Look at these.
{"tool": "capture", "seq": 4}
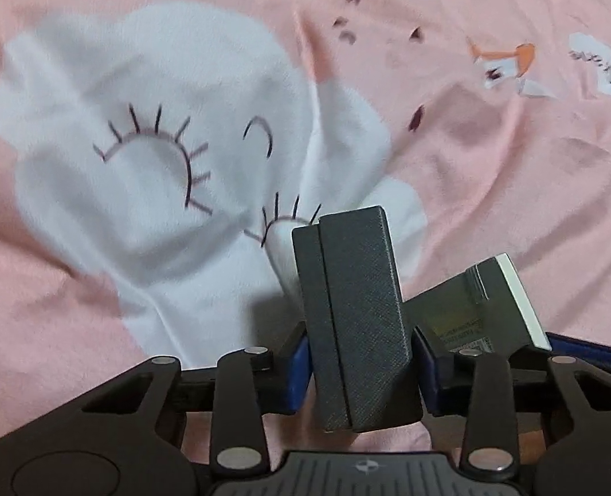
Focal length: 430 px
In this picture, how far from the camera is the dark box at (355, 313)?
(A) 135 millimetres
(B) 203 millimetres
(A) 135 millimetres
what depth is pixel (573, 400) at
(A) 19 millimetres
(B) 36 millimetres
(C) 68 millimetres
(C) 68 millimetres
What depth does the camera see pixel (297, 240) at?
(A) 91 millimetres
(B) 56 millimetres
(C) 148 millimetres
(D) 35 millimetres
(C) 148 millimetres
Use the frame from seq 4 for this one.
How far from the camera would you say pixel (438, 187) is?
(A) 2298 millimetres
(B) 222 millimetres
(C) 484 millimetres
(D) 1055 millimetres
(B) 222 millimetres
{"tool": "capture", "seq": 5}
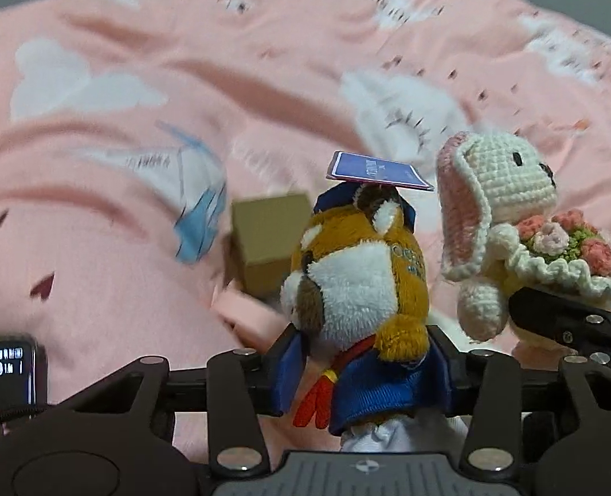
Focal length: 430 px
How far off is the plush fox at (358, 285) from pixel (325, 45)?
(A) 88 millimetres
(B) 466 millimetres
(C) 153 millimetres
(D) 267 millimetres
(B) 466 millimetres
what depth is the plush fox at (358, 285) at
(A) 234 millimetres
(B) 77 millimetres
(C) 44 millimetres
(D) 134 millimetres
(D) 134 millimetres
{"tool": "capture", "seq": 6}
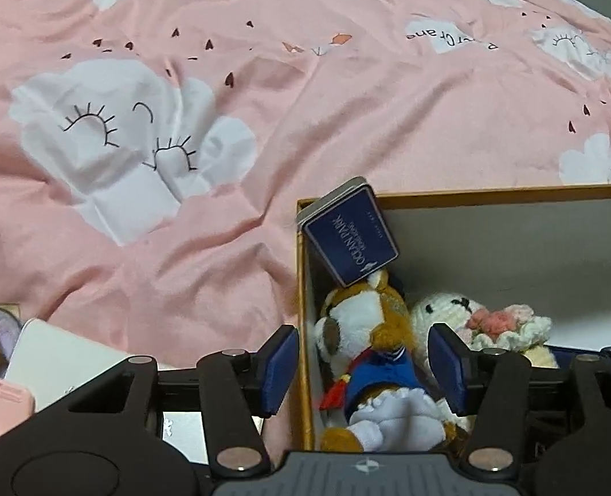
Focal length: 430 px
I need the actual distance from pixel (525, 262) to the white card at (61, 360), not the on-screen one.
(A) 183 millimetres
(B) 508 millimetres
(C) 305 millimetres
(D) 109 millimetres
(C) 305 millimetres
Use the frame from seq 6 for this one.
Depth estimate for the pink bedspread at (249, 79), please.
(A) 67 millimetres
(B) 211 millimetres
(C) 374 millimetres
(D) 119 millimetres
(C) 374 millimetres
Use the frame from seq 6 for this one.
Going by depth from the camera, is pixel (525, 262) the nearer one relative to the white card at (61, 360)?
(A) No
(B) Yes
(A) No
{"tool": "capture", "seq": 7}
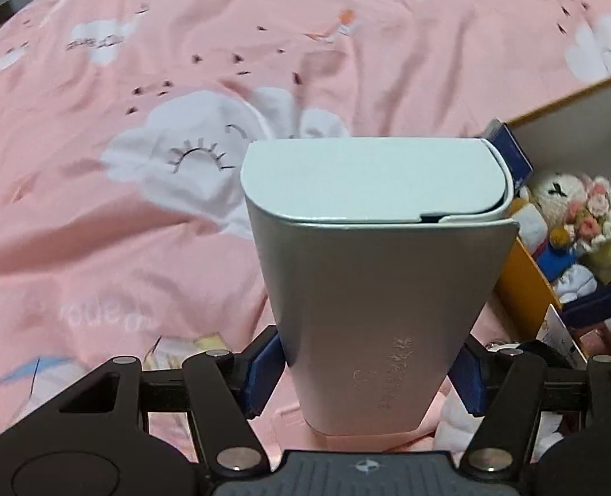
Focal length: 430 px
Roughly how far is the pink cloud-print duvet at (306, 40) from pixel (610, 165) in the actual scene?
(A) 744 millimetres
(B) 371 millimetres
(B) 371 millimetres
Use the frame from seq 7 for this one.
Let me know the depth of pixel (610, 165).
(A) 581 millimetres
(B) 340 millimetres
(B) 340 millimetres
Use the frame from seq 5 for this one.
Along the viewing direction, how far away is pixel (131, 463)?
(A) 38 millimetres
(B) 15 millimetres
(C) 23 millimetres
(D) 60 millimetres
(D) 60 millimetres
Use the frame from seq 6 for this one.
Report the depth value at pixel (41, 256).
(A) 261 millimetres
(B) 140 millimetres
(A) 261 millimetres
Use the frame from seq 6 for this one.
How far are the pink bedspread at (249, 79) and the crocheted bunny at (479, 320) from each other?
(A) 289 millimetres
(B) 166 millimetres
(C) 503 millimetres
(A) 289 millimetres
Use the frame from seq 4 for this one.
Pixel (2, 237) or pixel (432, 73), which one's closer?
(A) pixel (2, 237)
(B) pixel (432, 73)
(A) pixel (2, 237)
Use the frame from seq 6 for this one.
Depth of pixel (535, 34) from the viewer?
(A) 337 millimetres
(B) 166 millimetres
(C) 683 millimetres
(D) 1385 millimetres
(C) 683 millimetres
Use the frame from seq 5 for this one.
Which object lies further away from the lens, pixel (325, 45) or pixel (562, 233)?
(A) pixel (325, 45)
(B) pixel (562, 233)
(A) pixel (325, 45)
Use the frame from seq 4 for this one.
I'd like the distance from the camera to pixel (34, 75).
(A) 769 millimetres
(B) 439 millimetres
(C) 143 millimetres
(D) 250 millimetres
(C) 143 millimetres
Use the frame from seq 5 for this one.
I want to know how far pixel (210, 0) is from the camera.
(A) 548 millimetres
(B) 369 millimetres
(A) 548 millimetres
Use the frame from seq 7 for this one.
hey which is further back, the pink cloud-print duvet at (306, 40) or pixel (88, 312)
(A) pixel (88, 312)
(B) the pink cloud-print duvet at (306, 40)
(B) the pink cloud-print duvet at (306, 40)
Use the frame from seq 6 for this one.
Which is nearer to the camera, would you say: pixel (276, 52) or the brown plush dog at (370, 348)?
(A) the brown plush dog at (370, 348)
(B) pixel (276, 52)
(A) the brown plush dog at (370, 348)
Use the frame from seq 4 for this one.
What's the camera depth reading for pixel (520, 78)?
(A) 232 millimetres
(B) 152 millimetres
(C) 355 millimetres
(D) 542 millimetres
(A) 232 millimetres
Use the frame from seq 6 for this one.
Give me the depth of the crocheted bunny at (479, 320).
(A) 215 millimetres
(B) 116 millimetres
(A) 215 millimetres
